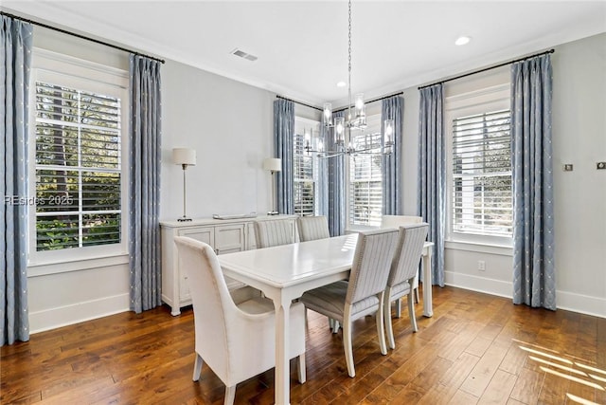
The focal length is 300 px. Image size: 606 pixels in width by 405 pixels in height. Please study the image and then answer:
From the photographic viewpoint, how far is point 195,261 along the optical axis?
167cm

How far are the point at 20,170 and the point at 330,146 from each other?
14.1ft

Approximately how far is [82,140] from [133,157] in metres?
0.48

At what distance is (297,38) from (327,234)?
7.29 feet

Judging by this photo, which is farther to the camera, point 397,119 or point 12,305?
point 397,119

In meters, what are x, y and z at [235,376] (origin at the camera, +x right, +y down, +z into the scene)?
(-0.38, 0.98, 1.70)

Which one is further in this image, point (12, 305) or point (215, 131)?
point (215, 131)

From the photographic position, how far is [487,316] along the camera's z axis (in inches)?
124

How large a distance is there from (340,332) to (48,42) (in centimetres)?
384

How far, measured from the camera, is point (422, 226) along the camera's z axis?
2.58 meters

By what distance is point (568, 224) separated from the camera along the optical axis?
3285mm

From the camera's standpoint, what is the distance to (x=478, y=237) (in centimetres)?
399

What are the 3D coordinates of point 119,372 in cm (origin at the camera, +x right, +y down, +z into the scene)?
(-131, 121, 214)

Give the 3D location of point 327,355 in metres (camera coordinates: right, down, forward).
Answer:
(0.19, 1.20, 2.37)

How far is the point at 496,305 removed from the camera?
343cm

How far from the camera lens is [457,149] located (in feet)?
13.6

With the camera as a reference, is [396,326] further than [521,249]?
No

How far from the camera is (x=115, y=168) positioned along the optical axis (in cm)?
325

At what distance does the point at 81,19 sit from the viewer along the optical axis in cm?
287

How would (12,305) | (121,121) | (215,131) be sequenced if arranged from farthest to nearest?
(215,131)
(121,121)
(12,305)

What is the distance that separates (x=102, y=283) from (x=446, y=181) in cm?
440

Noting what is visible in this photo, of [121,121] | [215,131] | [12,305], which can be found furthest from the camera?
[215,131]

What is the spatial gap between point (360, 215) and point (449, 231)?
5.19 feet
